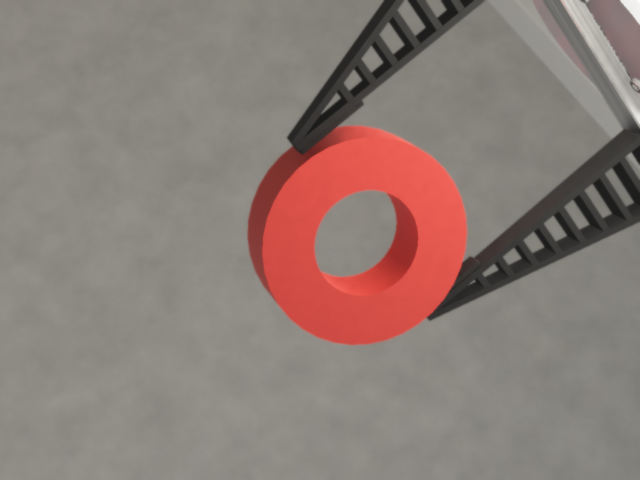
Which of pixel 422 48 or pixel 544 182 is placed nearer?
pixel 422 48

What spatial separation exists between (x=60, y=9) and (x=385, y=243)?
2.183 feet

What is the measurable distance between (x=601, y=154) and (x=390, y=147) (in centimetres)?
7.6

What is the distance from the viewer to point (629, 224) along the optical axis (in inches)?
14.68

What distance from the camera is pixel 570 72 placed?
2.807 feet

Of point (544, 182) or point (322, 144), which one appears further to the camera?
point (544, 182)

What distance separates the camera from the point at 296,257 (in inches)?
13.34

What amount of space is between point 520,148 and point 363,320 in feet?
4.842

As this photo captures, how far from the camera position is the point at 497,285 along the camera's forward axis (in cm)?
36.7

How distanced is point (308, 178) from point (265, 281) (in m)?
0.033

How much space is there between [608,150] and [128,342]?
1298 millimetres

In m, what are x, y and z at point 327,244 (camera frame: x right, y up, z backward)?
(0.011, -0.006, -1.694)

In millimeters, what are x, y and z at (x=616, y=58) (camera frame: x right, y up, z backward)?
(89, 55, -354)

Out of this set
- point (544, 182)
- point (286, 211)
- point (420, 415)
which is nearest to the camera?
point (286, 211)

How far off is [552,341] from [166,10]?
2.664 feet

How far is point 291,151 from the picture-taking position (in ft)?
1.137

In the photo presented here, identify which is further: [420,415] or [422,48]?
[420,415]

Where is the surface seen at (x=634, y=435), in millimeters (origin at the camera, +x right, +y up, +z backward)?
(417, -259, -1563)

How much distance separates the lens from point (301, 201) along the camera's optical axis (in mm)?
335

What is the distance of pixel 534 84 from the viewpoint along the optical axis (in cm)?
184.9

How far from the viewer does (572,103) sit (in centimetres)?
183.3

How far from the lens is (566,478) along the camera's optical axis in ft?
5.023

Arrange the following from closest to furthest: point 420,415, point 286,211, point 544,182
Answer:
point 286,211, point 420,415, point 544,182
